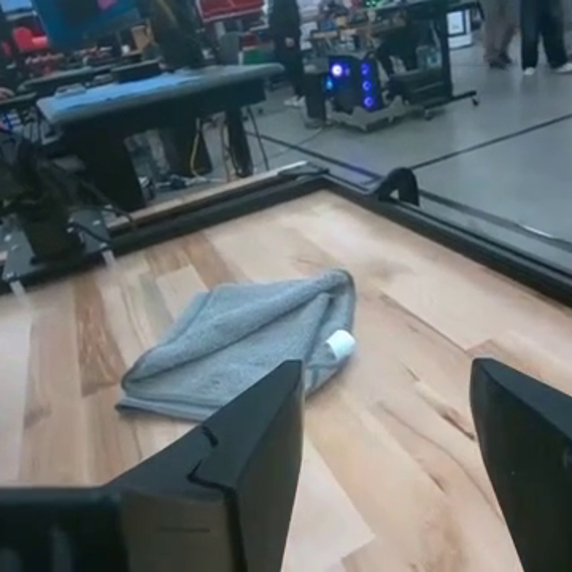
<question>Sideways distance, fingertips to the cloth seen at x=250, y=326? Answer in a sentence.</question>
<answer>The sideways correction needed to align the end effector with the cloth seen at x=250, y=326 is 8.3 cm left.</answer>
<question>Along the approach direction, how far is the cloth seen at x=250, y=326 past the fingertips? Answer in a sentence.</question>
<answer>Looking down the gripper's axis, the fingertips are behind the cloth seen at x=250, y=326 by 28.9 cm.</answer>
